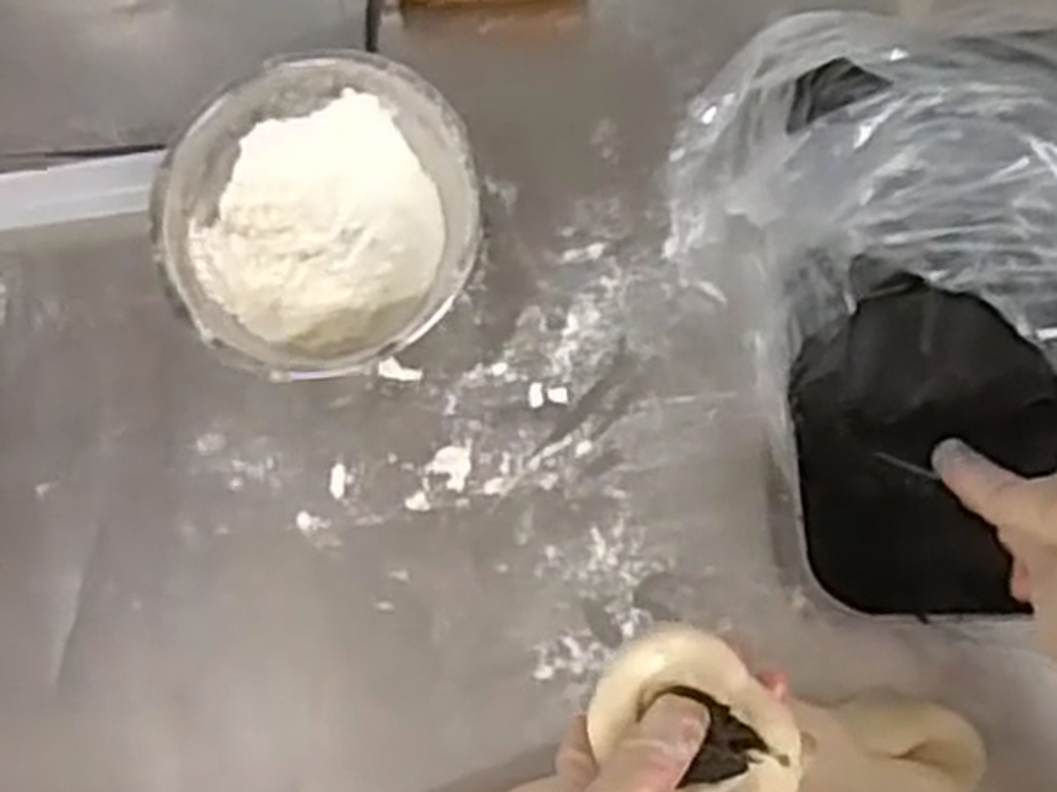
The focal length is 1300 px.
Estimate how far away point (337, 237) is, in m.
0.58
